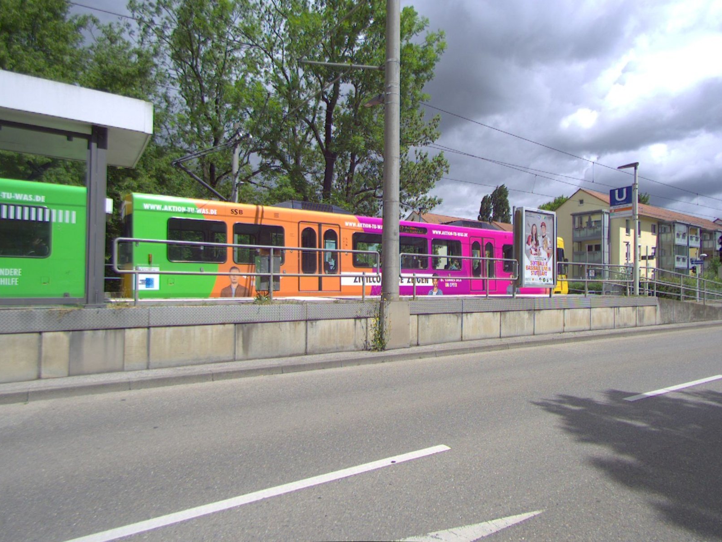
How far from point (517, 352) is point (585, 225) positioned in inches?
1798

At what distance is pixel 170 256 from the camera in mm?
11683

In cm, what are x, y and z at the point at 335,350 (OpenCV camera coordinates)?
(-45, 132, 770)

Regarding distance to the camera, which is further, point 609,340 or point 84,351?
point 609,340

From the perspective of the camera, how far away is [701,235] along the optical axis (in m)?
61.4

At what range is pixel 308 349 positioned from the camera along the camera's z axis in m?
7.46

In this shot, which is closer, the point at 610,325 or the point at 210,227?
the point at 610,325

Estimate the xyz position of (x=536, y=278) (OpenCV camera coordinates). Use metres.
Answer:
(4.34, 0.18, 10.93)

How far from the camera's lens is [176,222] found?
13.7 metres

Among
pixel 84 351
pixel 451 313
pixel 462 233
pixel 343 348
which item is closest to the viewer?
pixel 84 351

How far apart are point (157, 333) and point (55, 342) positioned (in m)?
1.16

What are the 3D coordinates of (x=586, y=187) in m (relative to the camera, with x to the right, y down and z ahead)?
(26.55, -9.42, 51.94)

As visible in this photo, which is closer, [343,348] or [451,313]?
[343,348]

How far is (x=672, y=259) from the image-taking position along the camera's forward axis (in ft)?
168

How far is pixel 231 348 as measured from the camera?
6799 mm

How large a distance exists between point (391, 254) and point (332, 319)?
64.0 inches

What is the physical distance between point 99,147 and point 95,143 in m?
0.07

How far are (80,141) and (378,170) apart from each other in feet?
15.6

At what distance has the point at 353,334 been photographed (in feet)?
25.9

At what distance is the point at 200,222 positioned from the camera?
14212mm

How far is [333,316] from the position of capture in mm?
7754

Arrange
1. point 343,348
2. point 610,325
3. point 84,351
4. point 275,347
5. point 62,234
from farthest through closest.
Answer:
point 610,325
point 62,234
point 343,348
point 275,347
point 84,351

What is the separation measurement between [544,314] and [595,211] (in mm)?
44774
